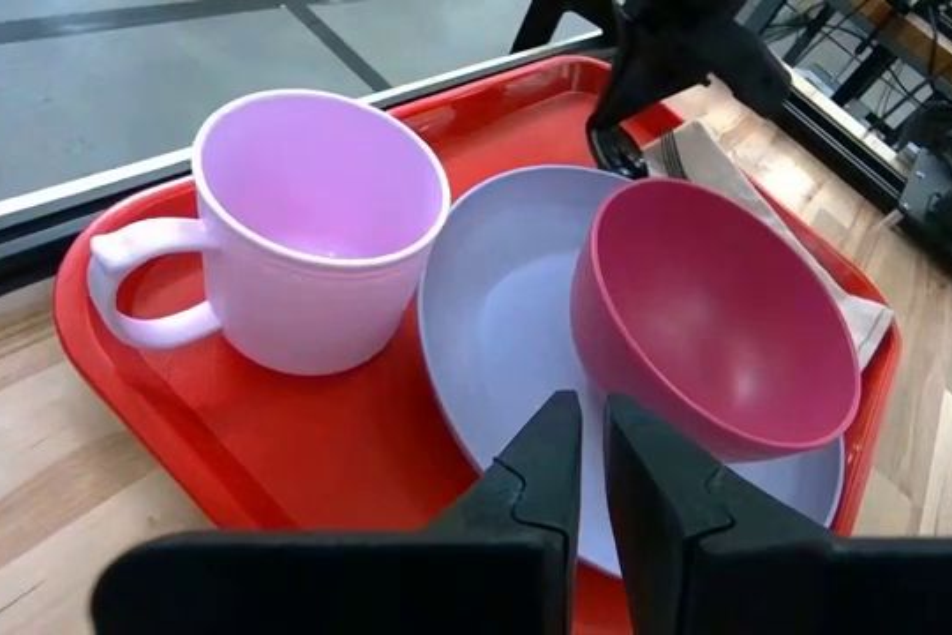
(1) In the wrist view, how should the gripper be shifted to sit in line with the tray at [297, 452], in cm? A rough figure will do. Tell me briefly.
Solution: It needs 11 cm to the left and 8 cm down.
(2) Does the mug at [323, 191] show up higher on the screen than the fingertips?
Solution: Yes.
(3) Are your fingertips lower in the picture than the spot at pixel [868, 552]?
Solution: No.
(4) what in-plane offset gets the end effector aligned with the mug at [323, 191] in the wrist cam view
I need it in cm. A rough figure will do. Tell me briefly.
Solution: 11 cm to the left and 2 cm up.
